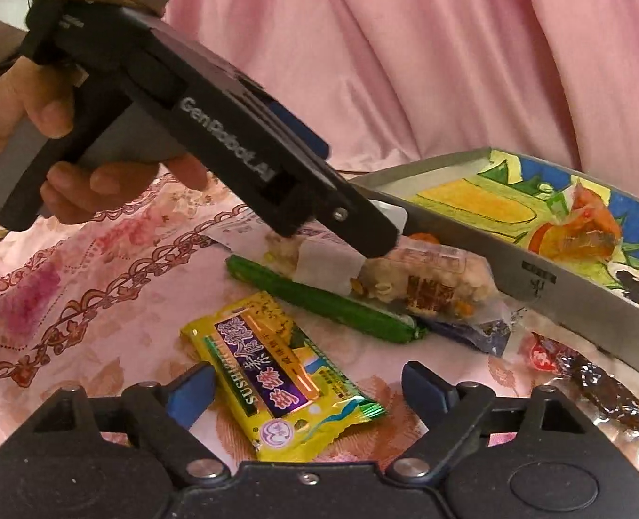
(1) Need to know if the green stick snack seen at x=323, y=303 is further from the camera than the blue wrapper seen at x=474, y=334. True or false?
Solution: true
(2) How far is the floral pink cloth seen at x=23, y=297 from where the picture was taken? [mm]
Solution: 227mm or so.
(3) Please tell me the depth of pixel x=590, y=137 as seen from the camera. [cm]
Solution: That's 29.5cm.
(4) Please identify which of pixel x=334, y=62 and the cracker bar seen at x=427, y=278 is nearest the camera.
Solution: The cracker bar seen at x=427, y=278 is in front.
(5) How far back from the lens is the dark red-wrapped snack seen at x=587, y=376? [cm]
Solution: The depth is 12.4cm.
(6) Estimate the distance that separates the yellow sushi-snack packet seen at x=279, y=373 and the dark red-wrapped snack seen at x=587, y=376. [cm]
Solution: Around 14.9cm, point to point.
